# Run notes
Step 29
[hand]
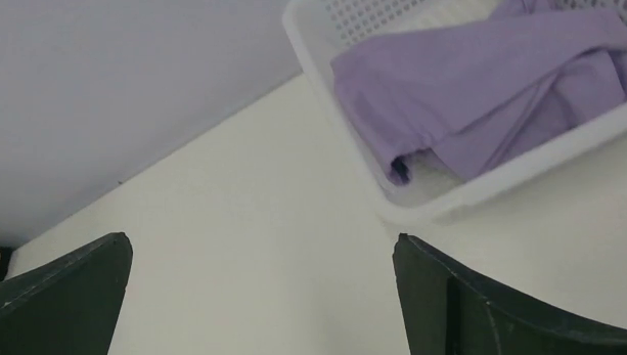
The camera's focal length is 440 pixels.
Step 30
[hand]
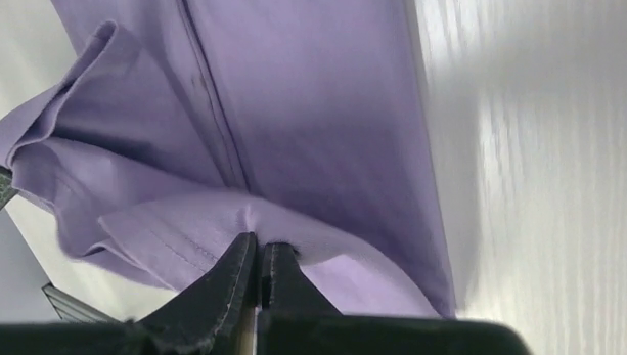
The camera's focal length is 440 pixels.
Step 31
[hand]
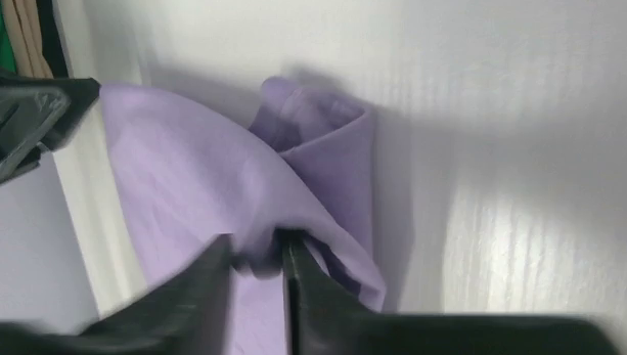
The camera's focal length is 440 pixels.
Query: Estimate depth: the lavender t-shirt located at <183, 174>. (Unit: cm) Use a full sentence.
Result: From where the picture was taken, the lavender t-shirt located at <183, 174> is about 21.4 centimeters away.
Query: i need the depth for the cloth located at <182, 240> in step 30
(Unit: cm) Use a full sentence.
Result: The image puts the cloth located at <182, 240> in step 30 at a depth of 16.8 centimeters.
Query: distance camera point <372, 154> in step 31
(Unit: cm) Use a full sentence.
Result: Seen from the camera, point <372, 154> in step 31 lies at a depth of 18.3 centimeters.
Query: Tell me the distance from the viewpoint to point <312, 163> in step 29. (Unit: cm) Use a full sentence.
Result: The range from the camera to point <312, 163> in step 29 is 53.7 centimeters.
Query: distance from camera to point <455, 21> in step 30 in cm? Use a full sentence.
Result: The distance between the lens and point <455, 21> in step 30 is 15.7 centimeters.
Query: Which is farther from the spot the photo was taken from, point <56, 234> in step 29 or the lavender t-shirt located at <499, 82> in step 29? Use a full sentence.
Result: Between the lavender t-shirt located at <499, 82> in step 29 and point <56, 234> in step 29, the one that lies farther from the camera is point <56, 234> in step 29.
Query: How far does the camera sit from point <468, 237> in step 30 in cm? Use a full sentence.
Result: Point <468, 237> in step 30 lies at roughly 19.6 centimeters from the camera.
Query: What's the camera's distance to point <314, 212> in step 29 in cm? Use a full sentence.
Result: From the lens, point <314, 212> in step 29 is about 49.9 centimeters away.
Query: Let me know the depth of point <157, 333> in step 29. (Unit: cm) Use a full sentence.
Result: Point <157, 333> in step 29 has a depth from the camera of 50.7 centimeters.
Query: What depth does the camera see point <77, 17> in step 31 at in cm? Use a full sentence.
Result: The camera is separated from point <77, 17> in step 31 by 40.3 centimeters.
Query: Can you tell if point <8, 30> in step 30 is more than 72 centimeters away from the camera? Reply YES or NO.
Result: NO.
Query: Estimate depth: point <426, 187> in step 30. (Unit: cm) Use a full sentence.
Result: The depth of point <426, 187> in step 30 is 19.6 centimeters.
